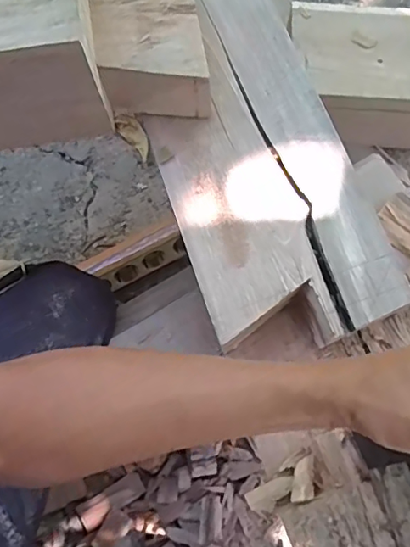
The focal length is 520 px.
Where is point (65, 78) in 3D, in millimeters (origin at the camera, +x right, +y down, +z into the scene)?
(-112, -157, 411)

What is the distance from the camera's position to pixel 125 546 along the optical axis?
26.59 inches

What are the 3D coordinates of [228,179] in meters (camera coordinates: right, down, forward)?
(0.023, -0.091, 0.490)

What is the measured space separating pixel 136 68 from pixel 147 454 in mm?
315

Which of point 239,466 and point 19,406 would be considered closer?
point 19,406

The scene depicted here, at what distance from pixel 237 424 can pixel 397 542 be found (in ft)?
0.701

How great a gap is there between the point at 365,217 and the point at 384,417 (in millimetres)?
224

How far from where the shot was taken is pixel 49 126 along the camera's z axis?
471 mm

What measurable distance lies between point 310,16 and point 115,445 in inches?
27.57

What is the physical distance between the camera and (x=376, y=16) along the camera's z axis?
755mm

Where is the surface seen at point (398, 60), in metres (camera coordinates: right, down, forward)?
(0.285, -0.314, 0.732)

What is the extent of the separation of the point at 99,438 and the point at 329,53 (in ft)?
2.136

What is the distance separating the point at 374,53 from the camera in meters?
0.736

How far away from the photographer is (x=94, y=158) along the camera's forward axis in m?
0.870

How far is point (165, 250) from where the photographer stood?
772 millimetres

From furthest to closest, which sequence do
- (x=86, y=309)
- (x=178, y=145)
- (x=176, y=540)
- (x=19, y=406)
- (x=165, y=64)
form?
1. (x=176, y=540)
2. (x=86, y=309)
3. (x=178, y=145)
4. (x=165, y=64)
5. (x=19, y=406)

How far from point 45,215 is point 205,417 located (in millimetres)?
615

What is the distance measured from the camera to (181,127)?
50.3cm

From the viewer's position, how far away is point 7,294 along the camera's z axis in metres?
0.561

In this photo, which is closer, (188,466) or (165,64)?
(165,64)

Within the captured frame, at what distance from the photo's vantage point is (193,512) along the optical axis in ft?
2.249

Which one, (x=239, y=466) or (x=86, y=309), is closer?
(x=86, y=309)

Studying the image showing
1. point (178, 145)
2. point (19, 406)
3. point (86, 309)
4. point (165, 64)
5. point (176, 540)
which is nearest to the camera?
point (19, 406)
